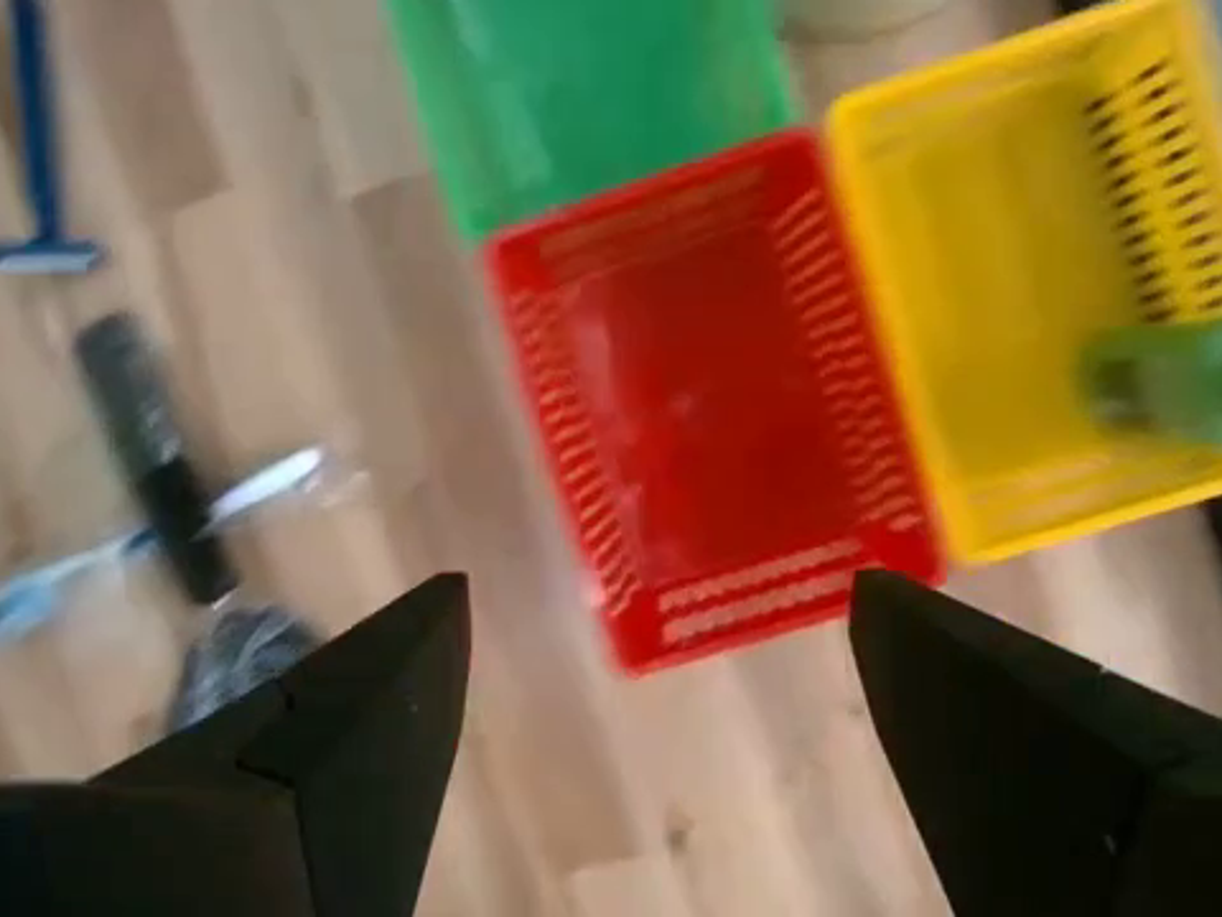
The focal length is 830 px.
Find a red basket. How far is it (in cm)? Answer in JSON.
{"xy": [709, 396], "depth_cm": 32.0}
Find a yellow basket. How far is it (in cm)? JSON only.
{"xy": [1014, 281], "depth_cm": 30.6}
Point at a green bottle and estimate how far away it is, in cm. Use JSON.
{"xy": [1218, 380], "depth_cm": 23.0}
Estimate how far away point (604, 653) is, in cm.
33.3
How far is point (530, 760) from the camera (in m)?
0.338
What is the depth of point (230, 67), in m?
0.328
